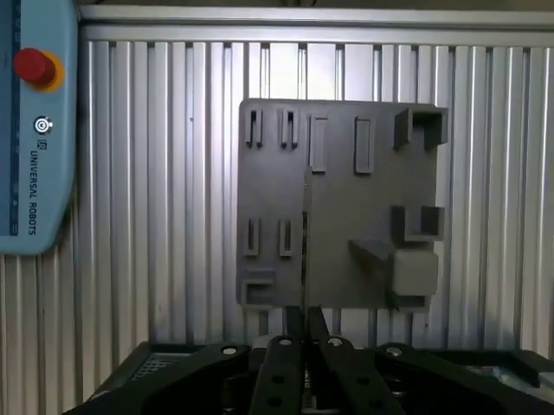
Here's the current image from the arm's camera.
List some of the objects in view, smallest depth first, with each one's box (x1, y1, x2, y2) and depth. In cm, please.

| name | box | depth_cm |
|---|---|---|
| gray plastic block | [241, 269, 275, 310] | 34.3 |
| gray plastic block | [237, 99, 447, 310] | 35.2 |

